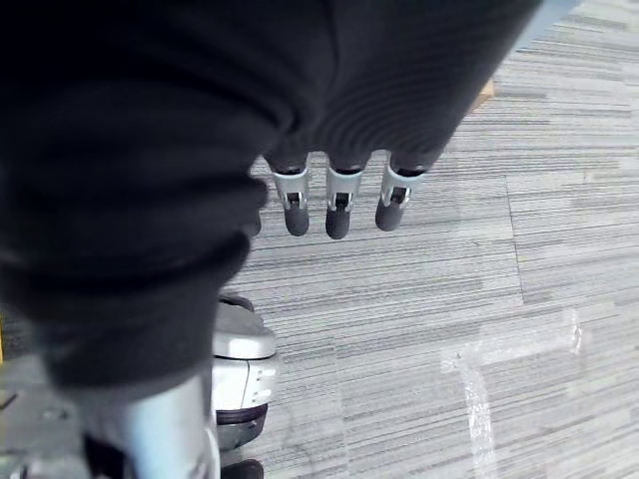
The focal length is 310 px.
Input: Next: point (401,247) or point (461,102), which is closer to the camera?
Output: point (461,102)
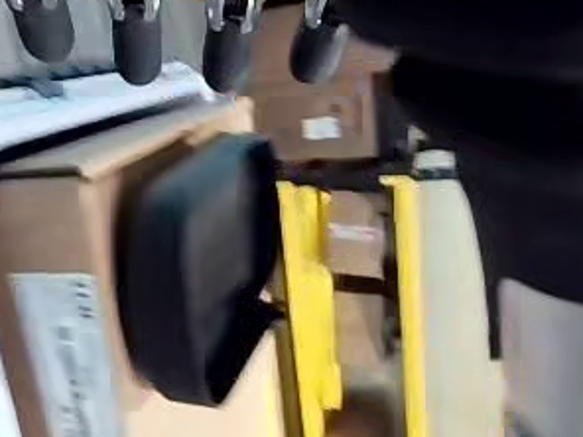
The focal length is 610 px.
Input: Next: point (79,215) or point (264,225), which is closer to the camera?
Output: point (79,215)
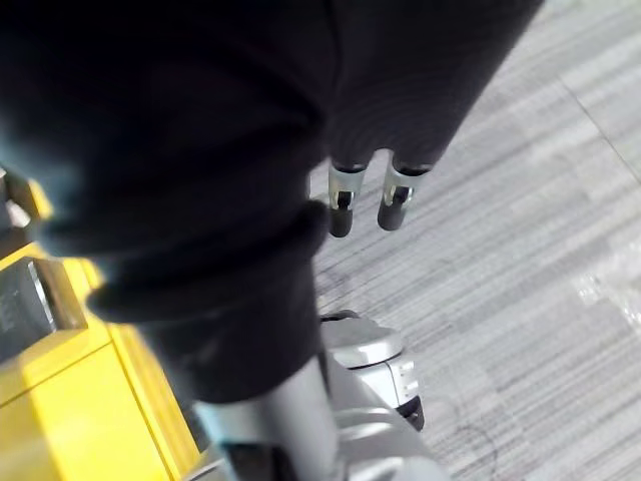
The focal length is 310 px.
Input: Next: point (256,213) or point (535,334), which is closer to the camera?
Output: point (256,213)
